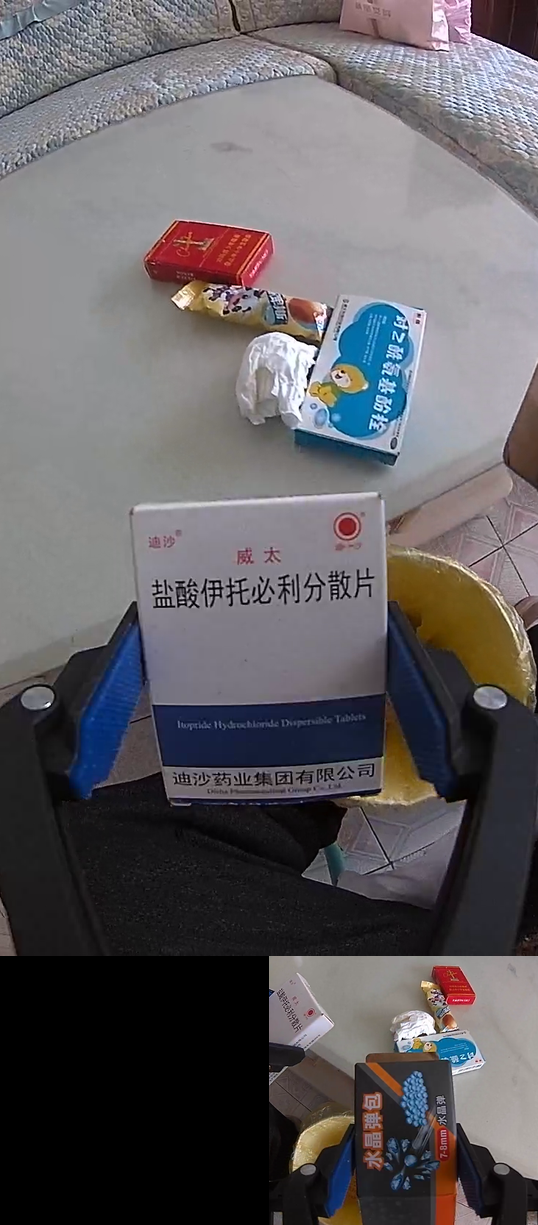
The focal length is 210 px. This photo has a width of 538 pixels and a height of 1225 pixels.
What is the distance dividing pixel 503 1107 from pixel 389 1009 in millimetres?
239

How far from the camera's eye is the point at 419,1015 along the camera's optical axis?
0.974ft

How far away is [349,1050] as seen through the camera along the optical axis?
0.302m

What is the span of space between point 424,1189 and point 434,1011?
11.45 inches

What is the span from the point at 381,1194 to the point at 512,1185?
0.204ft

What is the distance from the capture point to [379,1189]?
0.098m

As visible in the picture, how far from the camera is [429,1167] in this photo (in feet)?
0.324

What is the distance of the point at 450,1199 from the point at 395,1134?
0.143 feet

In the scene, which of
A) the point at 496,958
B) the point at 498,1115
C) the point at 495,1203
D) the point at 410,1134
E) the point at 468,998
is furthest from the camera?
the point at 496,958

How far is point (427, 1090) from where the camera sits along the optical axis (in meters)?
0.106

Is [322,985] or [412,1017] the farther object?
[322,985]

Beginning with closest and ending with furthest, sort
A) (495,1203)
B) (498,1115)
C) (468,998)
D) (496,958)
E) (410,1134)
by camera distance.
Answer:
(495,1203)
(410,1134)
(498,1115)
(468,998)
(496,958)

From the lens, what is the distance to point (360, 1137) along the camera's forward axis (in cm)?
10.2

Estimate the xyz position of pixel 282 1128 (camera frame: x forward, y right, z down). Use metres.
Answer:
(0.402, -0.259, 0.084)

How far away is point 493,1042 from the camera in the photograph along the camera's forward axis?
336mm

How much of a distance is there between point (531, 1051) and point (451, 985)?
0.633ft

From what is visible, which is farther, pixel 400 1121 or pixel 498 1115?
pixel 498 1115

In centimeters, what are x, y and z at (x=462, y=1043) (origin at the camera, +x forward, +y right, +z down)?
(29.1, 8.3, -6.5)

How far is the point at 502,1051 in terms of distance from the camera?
13.01 inches

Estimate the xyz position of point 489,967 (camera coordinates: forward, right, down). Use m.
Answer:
(0.428, 0.210, -0.297)

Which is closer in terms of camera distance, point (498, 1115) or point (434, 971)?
point (498, 1115)

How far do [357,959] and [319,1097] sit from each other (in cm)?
52.1

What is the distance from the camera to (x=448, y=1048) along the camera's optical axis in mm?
286
